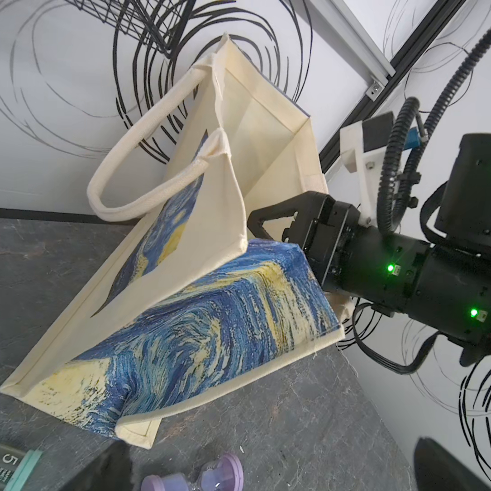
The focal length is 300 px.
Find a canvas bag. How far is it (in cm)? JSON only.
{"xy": [266, 168], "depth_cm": 46.4}
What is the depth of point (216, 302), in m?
0.25
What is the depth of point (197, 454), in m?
0.37
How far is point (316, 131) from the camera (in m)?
0.66
